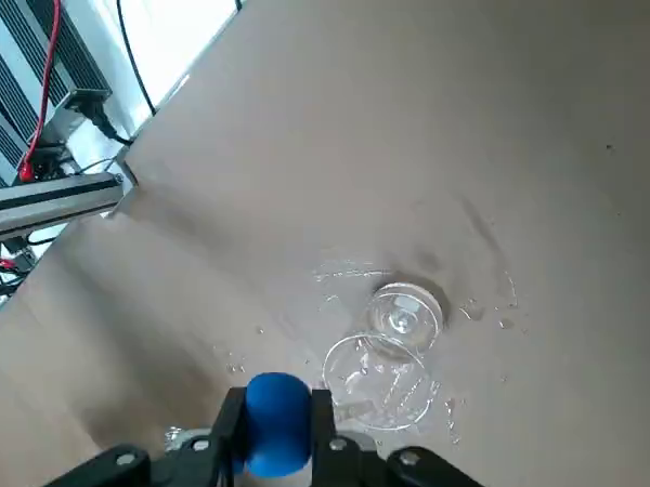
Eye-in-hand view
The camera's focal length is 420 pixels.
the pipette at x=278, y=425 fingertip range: 1.0 in
